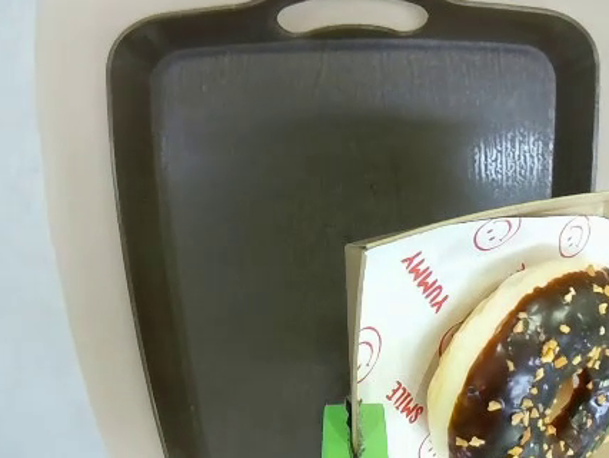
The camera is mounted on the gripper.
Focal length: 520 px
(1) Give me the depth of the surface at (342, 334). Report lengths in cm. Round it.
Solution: It's 33 cm away.
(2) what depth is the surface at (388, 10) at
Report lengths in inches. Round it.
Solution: Close to 11 in.
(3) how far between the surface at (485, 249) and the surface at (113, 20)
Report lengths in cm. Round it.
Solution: Estimated: 28 cm.
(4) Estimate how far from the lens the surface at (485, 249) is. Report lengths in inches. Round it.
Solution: Somewhere near 5 in.
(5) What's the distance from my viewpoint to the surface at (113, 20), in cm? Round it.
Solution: Depth: 30 cm.
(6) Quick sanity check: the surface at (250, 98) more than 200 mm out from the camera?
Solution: yes
